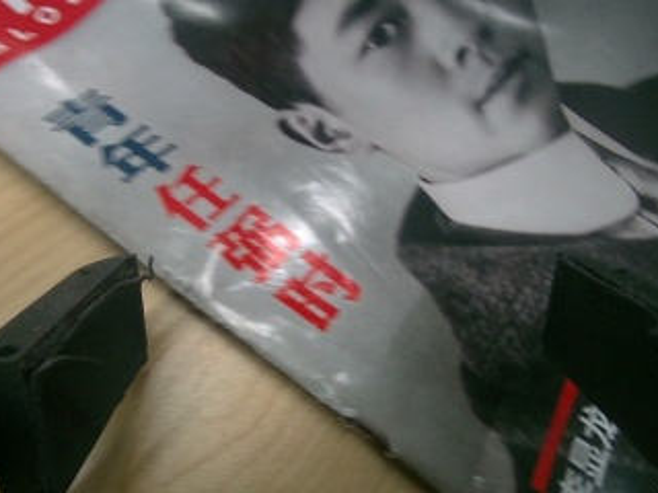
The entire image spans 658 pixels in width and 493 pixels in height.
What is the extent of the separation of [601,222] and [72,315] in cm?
12.4

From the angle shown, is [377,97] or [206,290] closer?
[206,290]

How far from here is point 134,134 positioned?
0.116 meters

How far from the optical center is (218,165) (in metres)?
0.118

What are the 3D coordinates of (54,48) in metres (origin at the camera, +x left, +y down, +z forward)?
(0.082, -0.059, 0.126)

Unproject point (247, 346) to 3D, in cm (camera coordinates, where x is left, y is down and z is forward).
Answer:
(1.9, 2.3, 10.0)

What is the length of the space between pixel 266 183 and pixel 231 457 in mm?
66

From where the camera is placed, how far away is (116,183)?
0.353 feet

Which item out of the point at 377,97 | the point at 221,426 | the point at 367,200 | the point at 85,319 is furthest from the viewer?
the point at 377,97

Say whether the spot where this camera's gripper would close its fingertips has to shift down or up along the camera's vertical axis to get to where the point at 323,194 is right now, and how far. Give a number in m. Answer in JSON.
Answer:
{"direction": "up", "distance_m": 0.022}

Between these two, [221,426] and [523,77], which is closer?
[221,426]

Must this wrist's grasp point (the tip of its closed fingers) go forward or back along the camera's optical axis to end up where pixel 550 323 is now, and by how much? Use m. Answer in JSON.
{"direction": "back", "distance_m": 0.024}

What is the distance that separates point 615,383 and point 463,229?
0.056m

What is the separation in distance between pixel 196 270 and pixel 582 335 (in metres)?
0.079

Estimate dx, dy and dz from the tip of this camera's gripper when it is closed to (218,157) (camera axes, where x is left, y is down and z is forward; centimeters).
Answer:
(3.1, -3.2, 0.5)

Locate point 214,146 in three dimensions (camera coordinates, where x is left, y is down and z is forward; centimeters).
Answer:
(3.1, -2.7, 12.0)

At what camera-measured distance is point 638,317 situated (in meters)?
0.072

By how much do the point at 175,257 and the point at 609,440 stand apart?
103mm

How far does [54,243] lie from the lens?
0.343 ft

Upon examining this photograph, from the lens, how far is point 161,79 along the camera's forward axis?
129 mm

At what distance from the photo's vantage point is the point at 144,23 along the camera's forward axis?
0.139m

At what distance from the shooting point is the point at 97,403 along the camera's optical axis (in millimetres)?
66

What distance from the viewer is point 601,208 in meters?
0.125

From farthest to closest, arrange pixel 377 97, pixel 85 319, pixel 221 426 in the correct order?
pixel 377 97
pixel 221 426
pixel 85 319

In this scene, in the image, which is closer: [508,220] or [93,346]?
[93,346]

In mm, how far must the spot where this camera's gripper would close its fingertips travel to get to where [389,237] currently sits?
18
